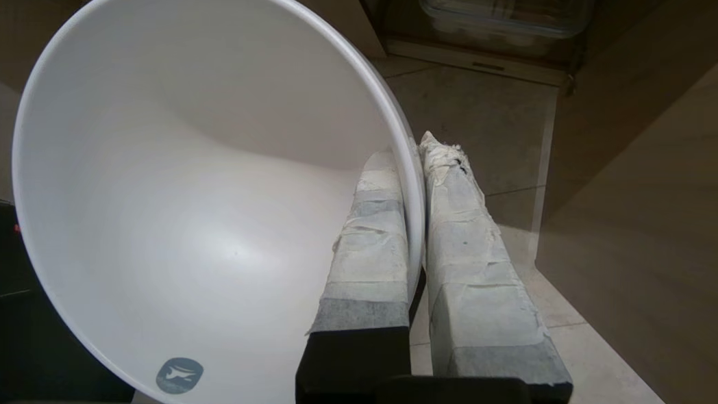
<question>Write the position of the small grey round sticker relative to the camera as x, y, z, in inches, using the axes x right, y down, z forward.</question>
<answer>-2.4, 2.4, 5.3</answer>
